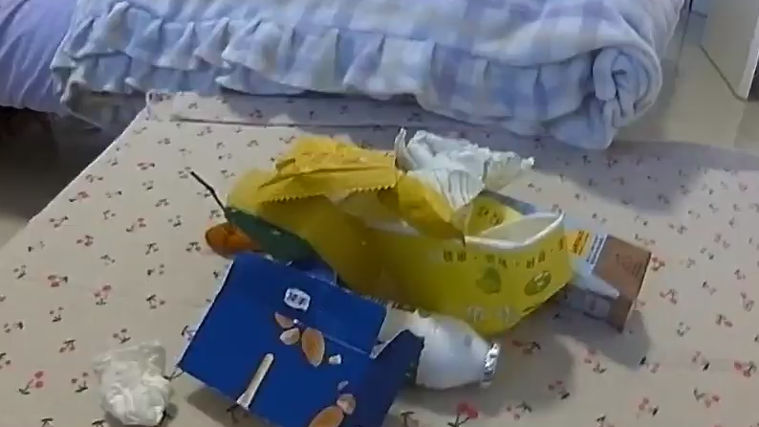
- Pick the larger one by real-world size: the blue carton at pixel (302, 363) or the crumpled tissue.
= blue carton
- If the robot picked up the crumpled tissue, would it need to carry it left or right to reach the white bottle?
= right
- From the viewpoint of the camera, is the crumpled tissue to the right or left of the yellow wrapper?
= left
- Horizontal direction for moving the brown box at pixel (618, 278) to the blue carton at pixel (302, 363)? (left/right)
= left
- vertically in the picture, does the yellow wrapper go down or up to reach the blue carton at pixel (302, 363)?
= down
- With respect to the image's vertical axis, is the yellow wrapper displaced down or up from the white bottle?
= up
